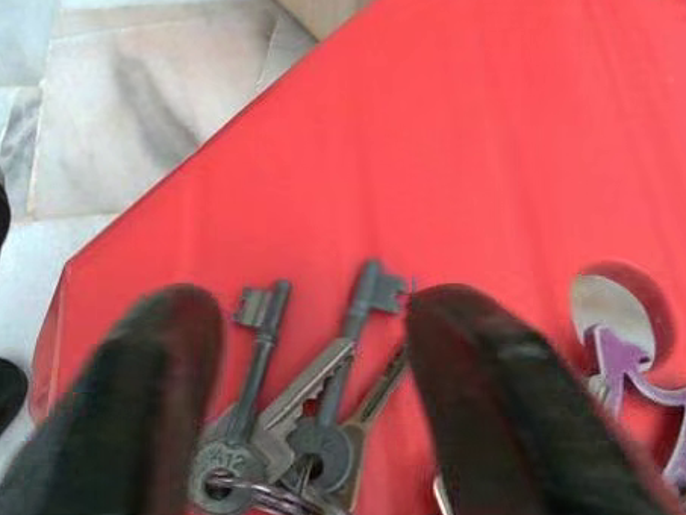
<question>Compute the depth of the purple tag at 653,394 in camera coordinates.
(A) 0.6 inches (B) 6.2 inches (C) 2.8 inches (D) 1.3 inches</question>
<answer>(B) 6.2 inches</answer>
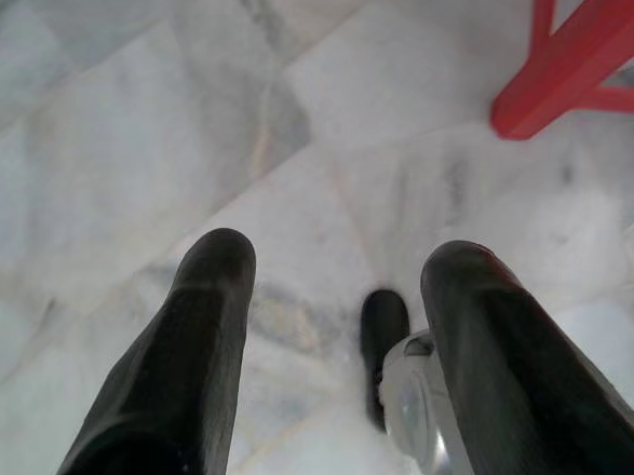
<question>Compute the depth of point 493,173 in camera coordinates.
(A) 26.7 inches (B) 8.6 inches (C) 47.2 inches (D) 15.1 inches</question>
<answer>(A) 26.7 inches</answer>
